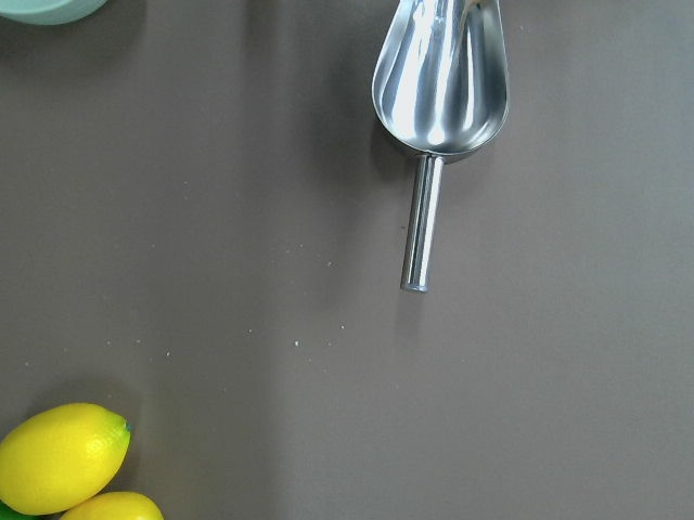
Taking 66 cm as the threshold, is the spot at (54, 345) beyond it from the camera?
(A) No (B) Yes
A
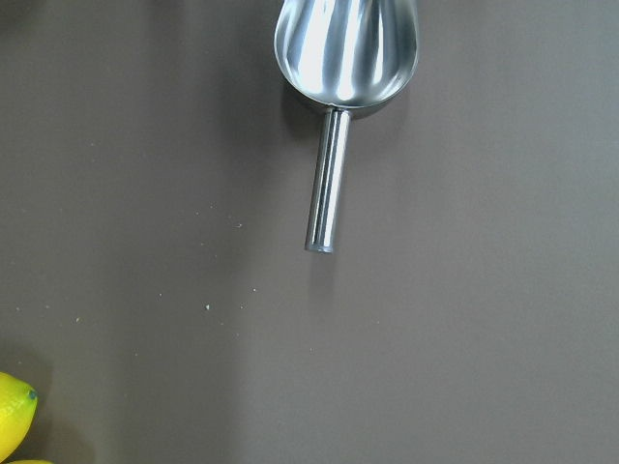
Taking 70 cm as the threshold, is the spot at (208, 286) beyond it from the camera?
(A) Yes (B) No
B
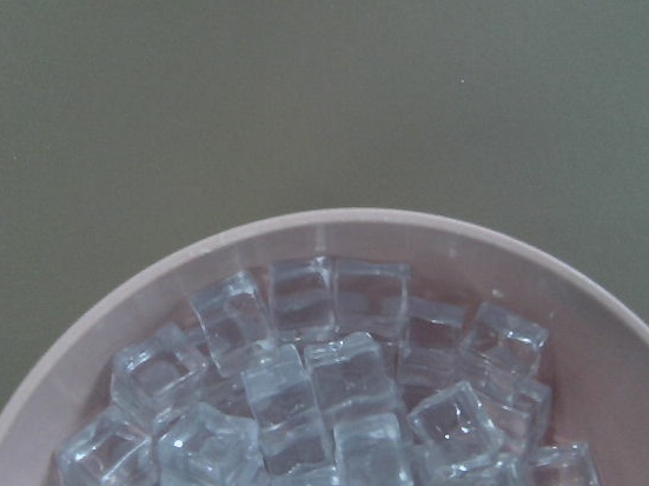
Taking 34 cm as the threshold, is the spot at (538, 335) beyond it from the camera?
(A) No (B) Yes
A
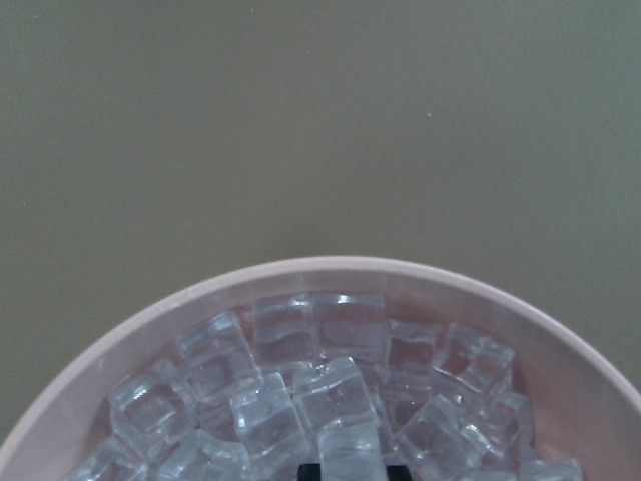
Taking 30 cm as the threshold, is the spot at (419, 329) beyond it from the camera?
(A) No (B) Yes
A
